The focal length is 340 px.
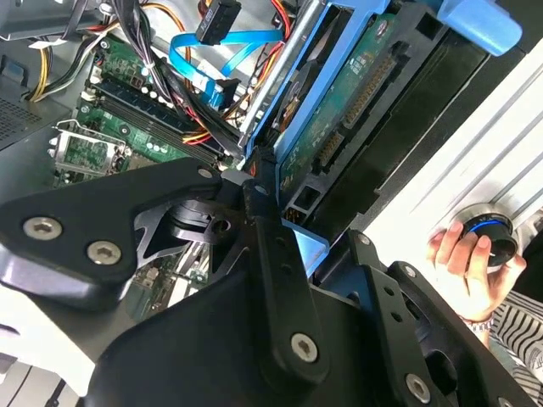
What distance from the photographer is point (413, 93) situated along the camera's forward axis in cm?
10.5

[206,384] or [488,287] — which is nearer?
[206,384]

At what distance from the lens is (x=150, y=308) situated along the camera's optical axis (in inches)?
15.91

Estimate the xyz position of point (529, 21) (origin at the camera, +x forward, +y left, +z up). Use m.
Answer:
(0.161, -0.125, 0.087)

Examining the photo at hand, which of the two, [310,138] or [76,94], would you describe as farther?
[76,94]

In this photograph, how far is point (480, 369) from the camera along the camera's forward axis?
82 millimetres

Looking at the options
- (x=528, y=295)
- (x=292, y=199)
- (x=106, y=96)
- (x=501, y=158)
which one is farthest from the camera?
(x=528, y=295)

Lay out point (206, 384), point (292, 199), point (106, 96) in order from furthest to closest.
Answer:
point (106, 96), point (292, 199), point (206, 384)

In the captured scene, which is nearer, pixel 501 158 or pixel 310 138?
pixel 310 138

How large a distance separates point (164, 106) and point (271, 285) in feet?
0.998

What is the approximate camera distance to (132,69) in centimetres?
32.6

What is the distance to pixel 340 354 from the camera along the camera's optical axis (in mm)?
73

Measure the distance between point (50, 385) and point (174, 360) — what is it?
156.7 centimetres

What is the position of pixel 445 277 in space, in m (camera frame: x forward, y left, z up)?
(0.409, -0.216, -0.093)

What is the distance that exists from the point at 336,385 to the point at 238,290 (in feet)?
0.092

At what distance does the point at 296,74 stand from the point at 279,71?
0.077ft

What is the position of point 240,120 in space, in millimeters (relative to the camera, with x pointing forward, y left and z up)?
(304, 26, 73)

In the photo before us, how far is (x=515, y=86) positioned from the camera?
34.1cm

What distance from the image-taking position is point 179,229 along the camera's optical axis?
10.5 cm

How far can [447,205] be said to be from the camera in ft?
1.367

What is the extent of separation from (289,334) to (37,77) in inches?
15.65

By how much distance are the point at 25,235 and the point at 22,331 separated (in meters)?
0.021

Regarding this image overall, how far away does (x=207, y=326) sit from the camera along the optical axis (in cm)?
6.5
